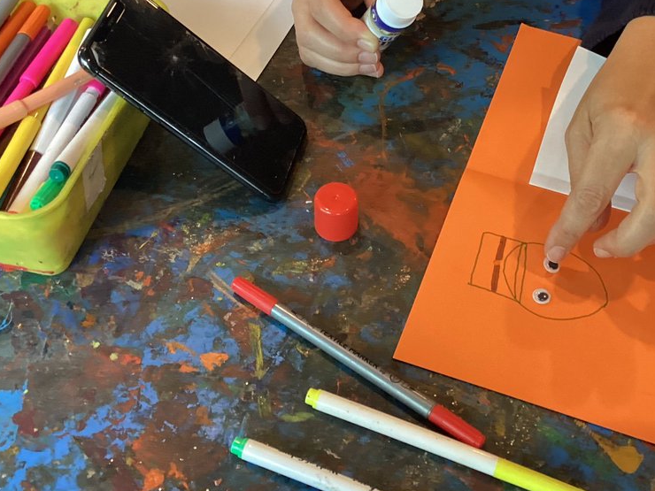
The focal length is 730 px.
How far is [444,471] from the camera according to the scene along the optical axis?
1.57 feet

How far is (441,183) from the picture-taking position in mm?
596

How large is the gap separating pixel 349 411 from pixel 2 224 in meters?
0.26

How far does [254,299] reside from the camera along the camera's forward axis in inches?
21.0

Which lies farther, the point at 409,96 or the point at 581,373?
the point at 409,96

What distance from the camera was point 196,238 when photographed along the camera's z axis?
57 centimetres

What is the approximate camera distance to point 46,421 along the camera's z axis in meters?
0.50

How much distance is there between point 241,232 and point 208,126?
0.09 meters

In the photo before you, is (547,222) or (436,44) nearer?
(547,222)

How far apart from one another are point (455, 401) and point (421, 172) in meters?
0.20

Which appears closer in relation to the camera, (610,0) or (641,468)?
(641,468)

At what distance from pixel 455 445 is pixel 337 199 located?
20 cm

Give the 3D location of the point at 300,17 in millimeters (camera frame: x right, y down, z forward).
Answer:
(-23, -200, 628)

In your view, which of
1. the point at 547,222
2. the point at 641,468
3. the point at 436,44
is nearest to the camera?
the point at 641,468

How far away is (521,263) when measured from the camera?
552 millimetres

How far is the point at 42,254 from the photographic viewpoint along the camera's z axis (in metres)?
0.53

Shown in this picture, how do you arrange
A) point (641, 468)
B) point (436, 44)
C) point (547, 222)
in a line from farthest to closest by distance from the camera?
point (436, 44)
point (547, 222)
point (641, 468)

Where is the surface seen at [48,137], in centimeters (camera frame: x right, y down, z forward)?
(-21, -8, 56)

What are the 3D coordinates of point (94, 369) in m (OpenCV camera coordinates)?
(-0.16, 0.08, 0.52)

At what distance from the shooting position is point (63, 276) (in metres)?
0.56

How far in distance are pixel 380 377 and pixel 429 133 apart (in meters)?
0.23

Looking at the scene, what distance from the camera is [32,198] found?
0.52 meters

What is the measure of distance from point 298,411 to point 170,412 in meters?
0.09
